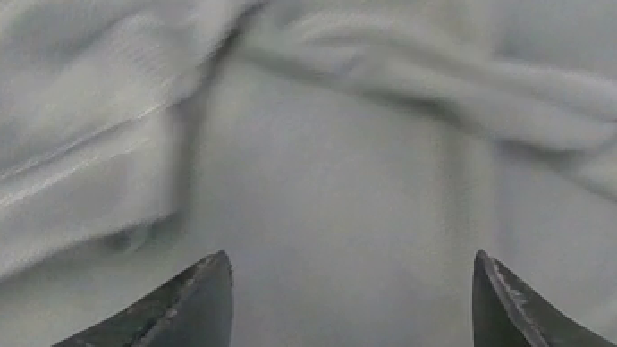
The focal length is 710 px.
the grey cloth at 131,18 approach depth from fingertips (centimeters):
6
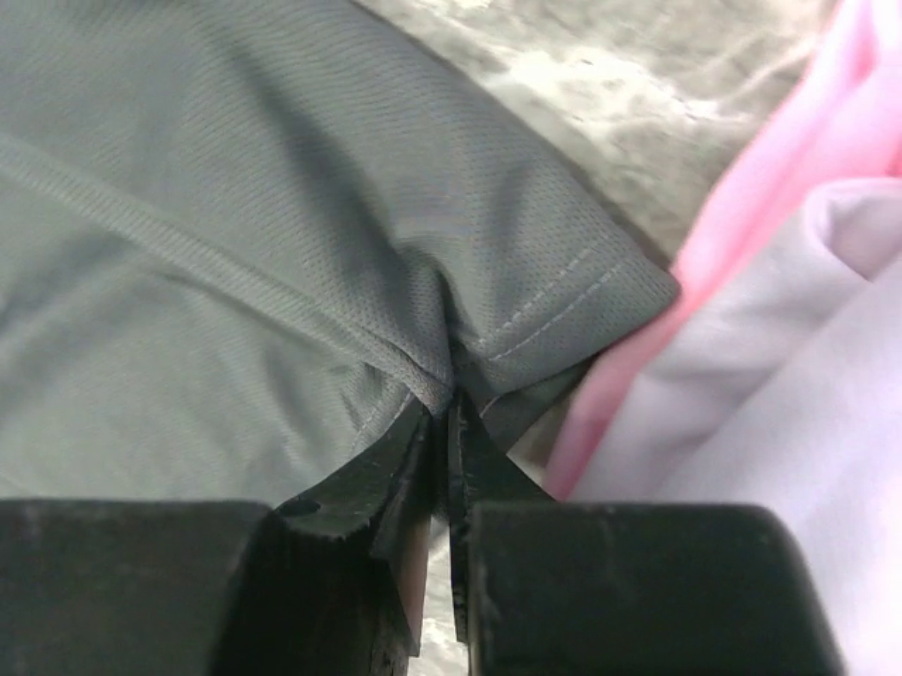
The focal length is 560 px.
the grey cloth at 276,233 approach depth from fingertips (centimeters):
2
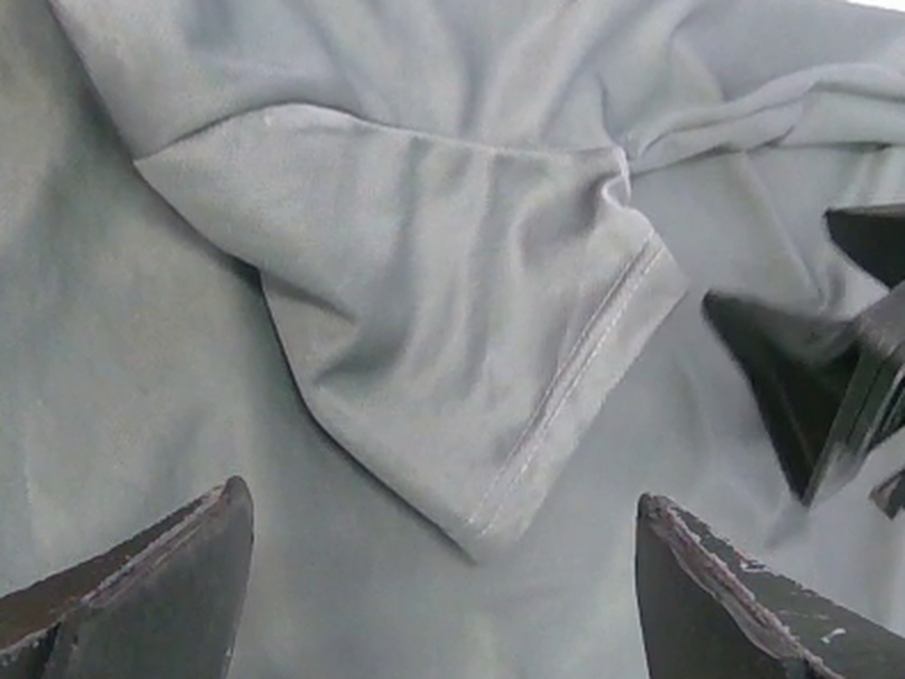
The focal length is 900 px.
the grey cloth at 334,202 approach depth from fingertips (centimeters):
12
